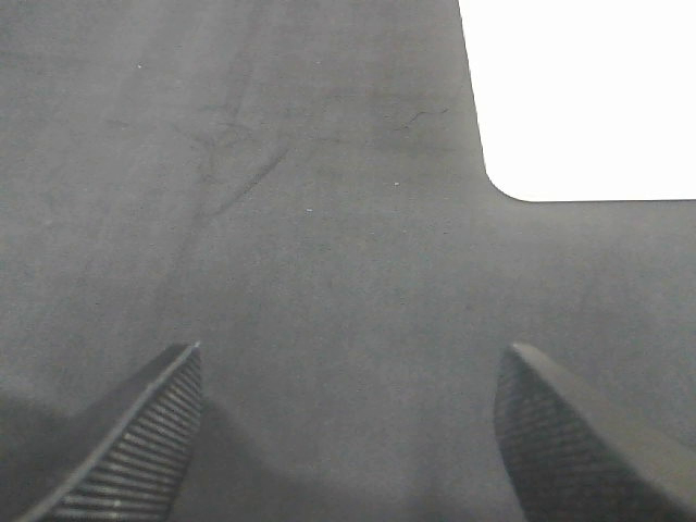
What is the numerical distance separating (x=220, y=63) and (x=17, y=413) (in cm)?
33.0

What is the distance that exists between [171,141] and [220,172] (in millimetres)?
57

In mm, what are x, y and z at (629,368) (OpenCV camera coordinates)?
(169, 76, 330)

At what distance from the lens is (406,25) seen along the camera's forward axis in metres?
0.525

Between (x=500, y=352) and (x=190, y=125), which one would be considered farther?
(x=190, y=125)

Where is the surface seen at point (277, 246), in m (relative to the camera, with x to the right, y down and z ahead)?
(-0.051, 0.003, 0.390)

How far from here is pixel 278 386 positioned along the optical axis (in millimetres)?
333

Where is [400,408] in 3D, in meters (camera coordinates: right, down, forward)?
(0.031, 0.098, 0.322)

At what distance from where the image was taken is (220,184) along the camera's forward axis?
0.424 meters

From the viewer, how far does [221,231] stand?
0.399 meters

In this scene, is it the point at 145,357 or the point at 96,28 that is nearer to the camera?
the point at 145,357

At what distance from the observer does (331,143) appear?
1.457 feet

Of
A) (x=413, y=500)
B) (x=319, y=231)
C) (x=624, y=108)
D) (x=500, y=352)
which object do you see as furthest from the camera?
(x=624, y=108)

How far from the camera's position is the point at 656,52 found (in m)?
0.487

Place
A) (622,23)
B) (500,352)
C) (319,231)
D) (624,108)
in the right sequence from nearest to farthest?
(500,352) < (319,231) < (624,108) < (622,23)

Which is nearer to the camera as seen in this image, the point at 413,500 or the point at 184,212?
the point at 413,500

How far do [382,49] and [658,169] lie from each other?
255mm

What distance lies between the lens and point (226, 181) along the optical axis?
426 millimetres

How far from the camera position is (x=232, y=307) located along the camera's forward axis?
14.33 inches

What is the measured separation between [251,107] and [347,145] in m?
0.096

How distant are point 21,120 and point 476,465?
45.5 centimetres

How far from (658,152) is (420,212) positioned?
0.192 meters

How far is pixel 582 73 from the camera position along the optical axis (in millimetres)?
476
